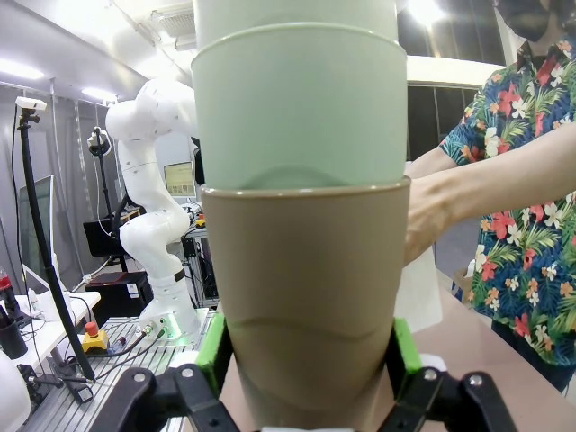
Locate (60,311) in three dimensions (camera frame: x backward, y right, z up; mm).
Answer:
(-549, -475, -172)

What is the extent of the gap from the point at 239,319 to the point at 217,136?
0.060m

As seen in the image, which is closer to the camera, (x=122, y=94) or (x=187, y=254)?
(x=187, y=254)

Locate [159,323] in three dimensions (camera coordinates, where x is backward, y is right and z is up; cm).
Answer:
(-91.1, -38.9, -28.6)

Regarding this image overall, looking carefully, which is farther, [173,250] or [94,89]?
[94,89]

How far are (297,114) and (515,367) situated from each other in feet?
1.988

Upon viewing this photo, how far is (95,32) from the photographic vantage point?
2118mm

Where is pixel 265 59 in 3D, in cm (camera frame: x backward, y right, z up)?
(-7.1, -0.5, 4.1)

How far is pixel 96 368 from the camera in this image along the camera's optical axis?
0.770 meters

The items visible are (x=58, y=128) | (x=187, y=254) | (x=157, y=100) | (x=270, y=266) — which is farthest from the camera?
(x=58, y=128)

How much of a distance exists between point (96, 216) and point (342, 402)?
490.4 cm

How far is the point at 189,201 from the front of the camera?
322.2 centimetres

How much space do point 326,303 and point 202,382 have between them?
0.047 m

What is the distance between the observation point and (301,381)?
10.3 cm

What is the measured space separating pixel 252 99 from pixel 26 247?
1.294 metres

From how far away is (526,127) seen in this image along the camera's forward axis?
1.592 feet

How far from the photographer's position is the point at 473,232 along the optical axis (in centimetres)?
363.8

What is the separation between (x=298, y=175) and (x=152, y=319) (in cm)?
97.8

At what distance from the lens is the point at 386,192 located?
97 millimetres

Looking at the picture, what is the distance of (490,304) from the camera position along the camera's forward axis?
2.173ft

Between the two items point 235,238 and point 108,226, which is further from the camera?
point 108,226

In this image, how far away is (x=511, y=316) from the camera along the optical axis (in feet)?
1.929

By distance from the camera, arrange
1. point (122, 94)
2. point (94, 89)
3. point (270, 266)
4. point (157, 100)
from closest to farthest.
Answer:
point (270, 266) → point (157, 100) → point (94, 89) → point (122, 94)
